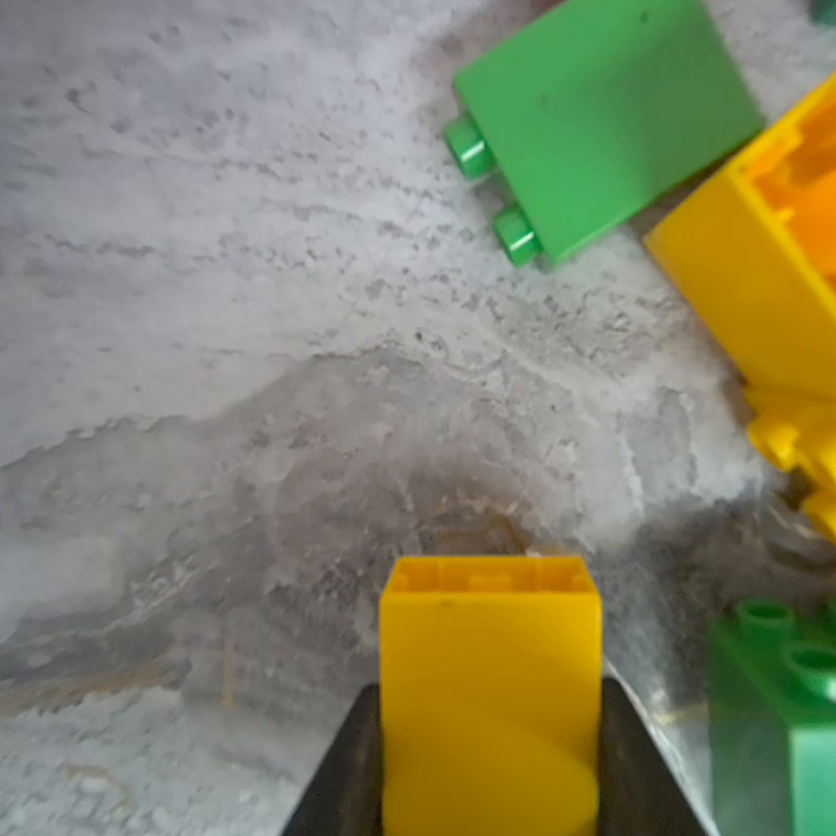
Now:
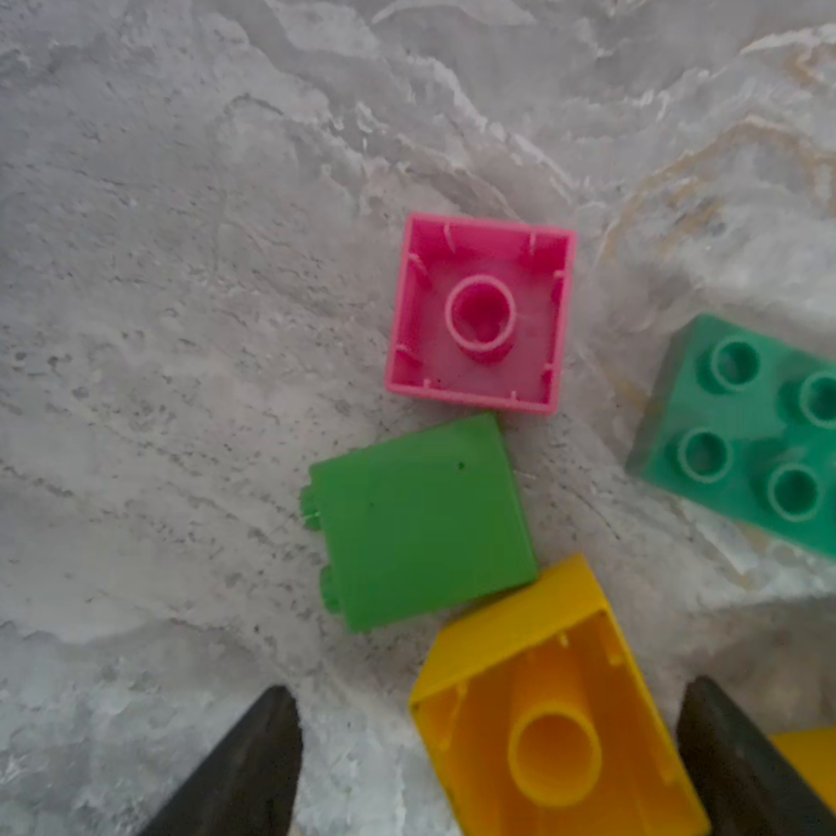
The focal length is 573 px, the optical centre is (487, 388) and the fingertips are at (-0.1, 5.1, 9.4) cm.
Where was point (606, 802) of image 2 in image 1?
out of view
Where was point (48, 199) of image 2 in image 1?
out of view
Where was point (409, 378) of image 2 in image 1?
out of view
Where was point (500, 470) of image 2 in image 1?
[695, 11]
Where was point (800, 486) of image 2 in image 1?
out of view
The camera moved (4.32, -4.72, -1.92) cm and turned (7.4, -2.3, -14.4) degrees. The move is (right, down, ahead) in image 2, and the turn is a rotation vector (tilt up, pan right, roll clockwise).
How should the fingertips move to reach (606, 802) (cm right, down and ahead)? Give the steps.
In image 1: out of view, so can't triangulate
Depth ≈ 8.2 cm
Right of the camera ≈ 1.7 cm
Down from the camera ≈ 5.5 cm
From the fingertips = (right, down, depth) − fingertips = (1.7, 5.5, 8.2) − (-0.1, 5.1, 9.4) = (1.8, 0.4, -1.2) cm
Would closing now pinch that exact spot? yes
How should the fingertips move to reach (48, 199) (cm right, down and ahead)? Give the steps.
In image 1: out of view, so can't triangulate
Depth ≈ 13.8 cm
Right of the camera ≈ -10.6 cm
Down from the camera ≈ -4.3 cm
From the fingertips = (right, down, depth) − fingertips = (-10.6, -4.3, 13.8) − (-0.1, 5.1, 9.4) = (-10.5, -9.4, 4.4) cm
Would closing now pinch that exact spot? no
